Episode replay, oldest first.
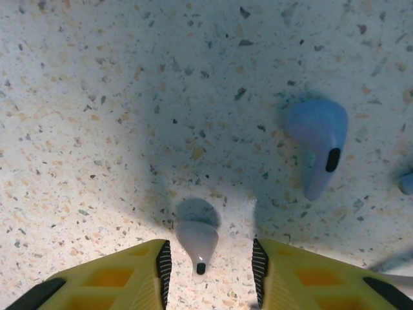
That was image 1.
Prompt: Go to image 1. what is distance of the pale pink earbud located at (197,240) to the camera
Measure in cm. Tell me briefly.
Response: 9.3 cm from the camera.

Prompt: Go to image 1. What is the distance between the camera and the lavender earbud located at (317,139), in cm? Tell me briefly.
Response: Around 6.9 cm.

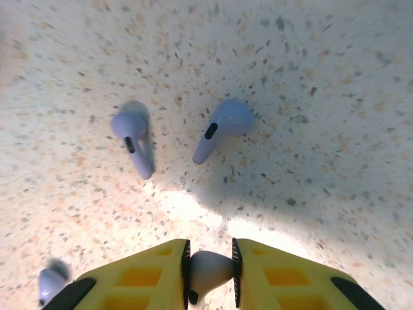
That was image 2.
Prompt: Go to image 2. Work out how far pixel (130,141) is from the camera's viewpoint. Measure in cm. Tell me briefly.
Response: It's about 10.9 cm away.

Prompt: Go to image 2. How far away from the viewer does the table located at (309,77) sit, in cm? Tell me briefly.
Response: I'd estimate 10.0 cm.

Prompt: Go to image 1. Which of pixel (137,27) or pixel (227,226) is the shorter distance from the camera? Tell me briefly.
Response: Going with pixel (137,27).

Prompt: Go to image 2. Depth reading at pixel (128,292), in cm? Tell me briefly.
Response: Pixel (128,292) sits about 5.7 cm away.

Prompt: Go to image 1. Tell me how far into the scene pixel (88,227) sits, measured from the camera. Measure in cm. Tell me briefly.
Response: Approximately 11.1 cm.

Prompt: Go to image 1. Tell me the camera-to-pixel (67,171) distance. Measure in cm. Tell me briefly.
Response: Roughly 10.0 cm from the viewpoint.

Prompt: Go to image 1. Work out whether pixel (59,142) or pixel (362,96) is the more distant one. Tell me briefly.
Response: Pixel (59,142), it's more distant.

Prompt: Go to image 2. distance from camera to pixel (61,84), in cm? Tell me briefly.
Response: Pixel (61,84) sits about 12.6 cm away.

